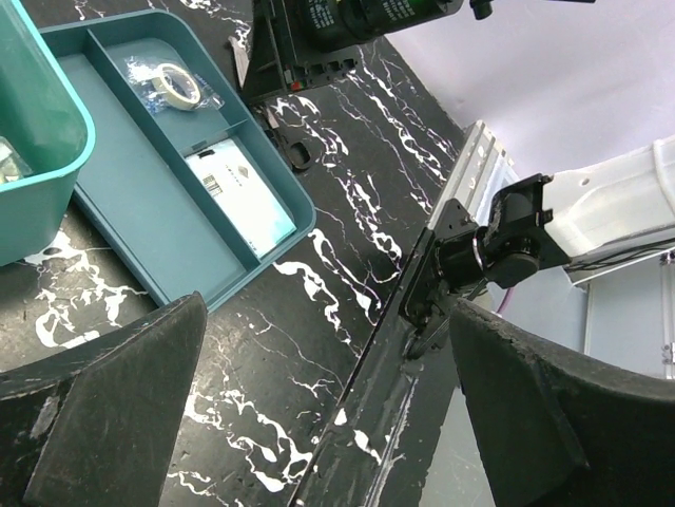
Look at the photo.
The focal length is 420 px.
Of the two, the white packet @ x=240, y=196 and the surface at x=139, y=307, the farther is the white packet @ x=240, y=196.
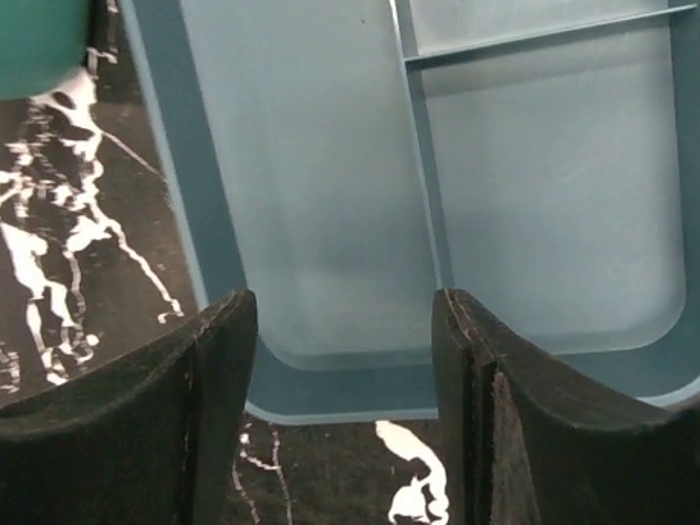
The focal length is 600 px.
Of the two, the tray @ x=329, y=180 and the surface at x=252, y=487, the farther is the surface at x=252, y=487.
